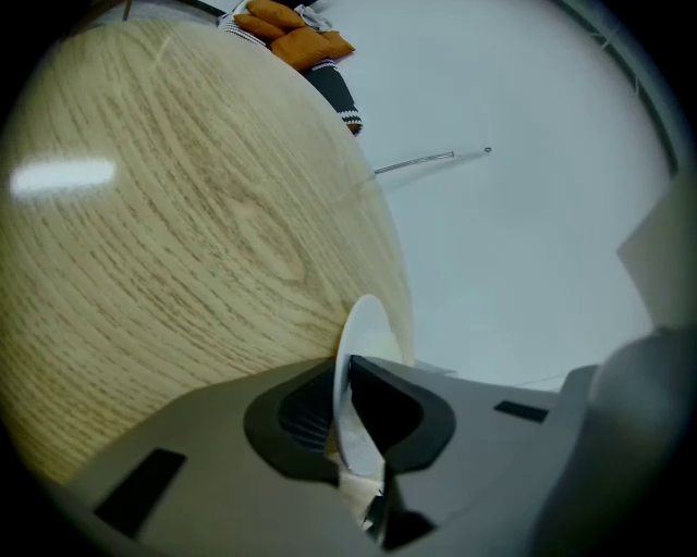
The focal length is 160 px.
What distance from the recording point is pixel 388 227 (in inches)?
13.26

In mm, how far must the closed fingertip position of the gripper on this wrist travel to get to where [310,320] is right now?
44

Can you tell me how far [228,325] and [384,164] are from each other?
83.4 centimetres

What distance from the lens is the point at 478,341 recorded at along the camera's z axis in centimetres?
62.1

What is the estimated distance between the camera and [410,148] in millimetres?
583

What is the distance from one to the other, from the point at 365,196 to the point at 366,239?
0.303ft

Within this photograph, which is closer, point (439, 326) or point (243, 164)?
point (243, 164)

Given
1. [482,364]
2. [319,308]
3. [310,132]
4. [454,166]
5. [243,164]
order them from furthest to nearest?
[482,364] → [454,166] → [310,132] → [319,308] → [243,164]

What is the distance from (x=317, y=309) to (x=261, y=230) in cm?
5.9

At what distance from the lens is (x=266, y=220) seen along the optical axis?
8.0 centimetres

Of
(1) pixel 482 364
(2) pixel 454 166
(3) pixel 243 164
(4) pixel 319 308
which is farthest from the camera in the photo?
(1) pixel 482 364

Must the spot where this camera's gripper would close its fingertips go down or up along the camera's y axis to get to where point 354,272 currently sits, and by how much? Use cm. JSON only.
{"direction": "up", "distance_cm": 6.0}

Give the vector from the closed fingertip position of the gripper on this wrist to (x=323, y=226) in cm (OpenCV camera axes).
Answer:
(-2.9, -9.6, 2.0)

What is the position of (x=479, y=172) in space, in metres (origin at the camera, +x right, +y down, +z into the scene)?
(0.519, -0.427, 0.483)

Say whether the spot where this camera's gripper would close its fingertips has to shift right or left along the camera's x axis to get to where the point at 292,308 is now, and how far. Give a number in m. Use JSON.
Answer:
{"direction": "left", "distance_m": 0.043}

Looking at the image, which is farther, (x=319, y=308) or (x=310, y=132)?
(x=310, y=132)

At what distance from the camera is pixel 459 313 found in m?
0.648

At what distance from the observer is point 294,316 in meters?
0.098

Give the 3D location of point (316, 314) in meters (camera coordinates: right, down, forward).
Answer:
(-0.021, 0.023, 0.104)

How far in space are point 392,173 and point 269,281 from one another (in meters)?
0.779

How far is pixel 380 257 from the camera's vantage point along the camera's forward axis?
9.83 inches

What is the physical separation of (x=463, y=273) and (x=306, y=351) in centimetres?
72.1

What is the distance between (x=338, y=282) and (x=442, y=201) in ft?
2.227

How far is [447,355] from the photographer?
2.323 feet

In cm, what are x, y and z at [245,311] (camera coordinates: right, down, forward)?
(-5.1, 1.6, 7.2)

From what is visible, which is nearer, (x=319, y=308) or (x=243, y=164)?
(x=243, y=164)

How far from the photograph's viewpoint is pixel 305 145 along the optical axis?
0.123 m
